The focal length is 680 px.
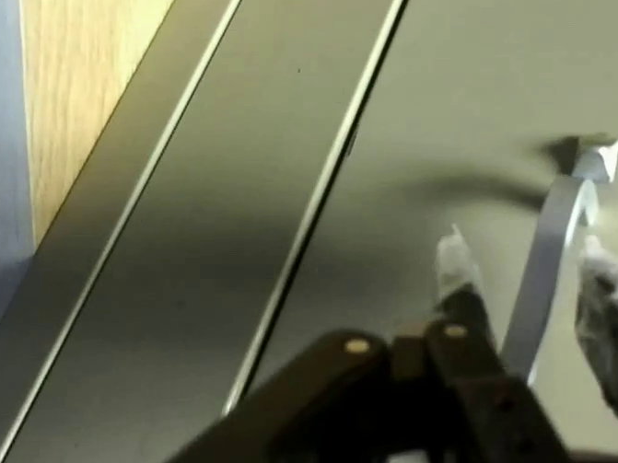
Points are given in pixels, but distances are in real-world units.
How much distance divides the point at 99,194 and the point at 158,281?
0.065 meters

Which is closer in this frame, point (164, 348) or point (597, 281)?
point (597, 281)

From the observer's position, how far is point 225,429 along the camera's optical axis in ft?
0.324

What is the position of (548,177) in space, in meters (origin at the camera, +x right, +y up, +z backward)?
(0.082, 0.019, -0.224)

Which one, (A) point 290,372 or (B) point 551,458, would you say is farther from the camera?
(A) point 290,372

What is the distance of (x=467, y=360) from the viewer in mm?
114

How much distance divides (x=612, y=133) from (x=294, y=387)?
16.6 centimetres

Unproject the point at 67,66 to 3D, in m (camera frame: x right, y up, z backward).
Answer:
(-0.109, 0.076, -0.329)

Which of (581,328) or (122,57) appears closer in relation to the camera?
(581,328)

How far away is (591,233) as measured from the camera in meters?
0.207

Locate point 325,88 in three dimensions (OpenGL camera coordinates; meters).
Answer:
(0.008, 0.060, -0.288)

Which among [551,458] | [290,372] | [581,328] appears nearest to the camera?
[551,458]

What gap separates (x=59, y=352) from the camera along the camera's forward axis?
0.285 meters

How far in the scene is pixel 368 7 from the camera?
0.300 m

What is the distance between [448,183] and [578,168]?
0.153 feet

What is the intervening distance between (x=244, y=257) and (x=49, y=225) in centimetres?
11.4

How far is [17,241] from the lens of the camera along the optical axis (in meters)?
0.329

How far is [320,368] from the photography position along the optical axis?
0.370 ft

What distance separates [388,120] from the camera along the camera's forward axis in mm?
268

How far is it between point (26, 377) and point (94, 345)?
3.3 cm

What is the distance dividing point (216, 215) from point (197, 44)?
0.342ft

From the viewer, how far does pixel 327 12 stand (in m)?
0.311

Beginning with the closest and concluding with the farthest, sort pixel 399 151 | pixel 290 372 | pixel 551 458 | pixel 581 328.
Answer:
pixel 551 458 < pixel 290 372 < pixel 581 328 < pixel 399 151
